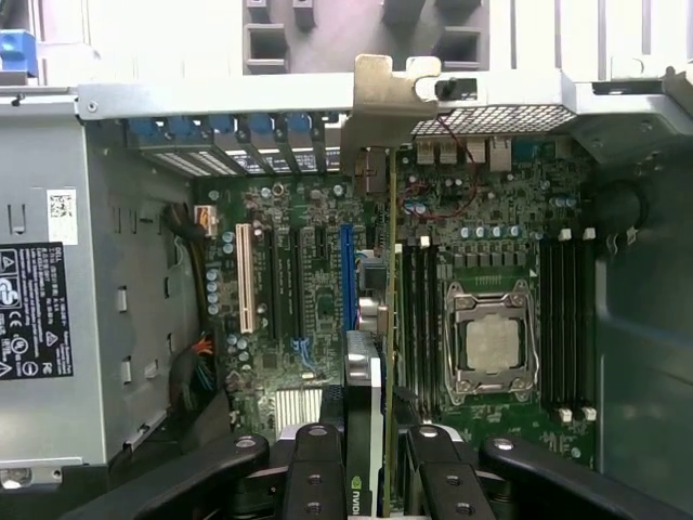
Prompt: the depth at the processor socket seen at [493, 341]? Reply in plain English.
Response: The camera sees the processor socket seen at [493, 341] at a depth of 34.7 centimetres.

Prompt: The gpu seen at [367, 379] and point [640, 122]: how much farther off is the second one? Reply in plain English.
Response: How much farther point [640, 122] is than the gpu seen at [367, 379] from the camera: 10.6 centimetres.

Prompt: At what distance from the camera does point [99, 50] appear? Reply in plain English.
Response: From the lens, point [99, 50] is about 36.0 centimetres away.

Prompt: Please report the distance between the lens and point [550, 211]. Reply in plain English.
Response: The photo places point [550, 211] at a depth of 35.0 centimetres.

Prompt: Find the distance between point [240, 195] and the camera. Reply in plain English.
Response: As far as I can tell, point [240, 195] is 34.4 centimetres from the camera.

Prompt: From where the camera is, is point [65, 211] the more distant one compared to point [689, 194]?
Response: nope

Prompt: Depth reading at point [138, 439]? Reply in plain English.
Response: Looking through the camera, point [138, 439] is about 22.9 centimetres away.

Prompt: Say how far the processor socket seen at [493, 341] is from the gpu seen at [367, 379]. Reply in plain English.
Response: As the crow flies, the processor socket seen at [493, 341] to the gpu seen at [367, 379] is 24.9 centimetres.

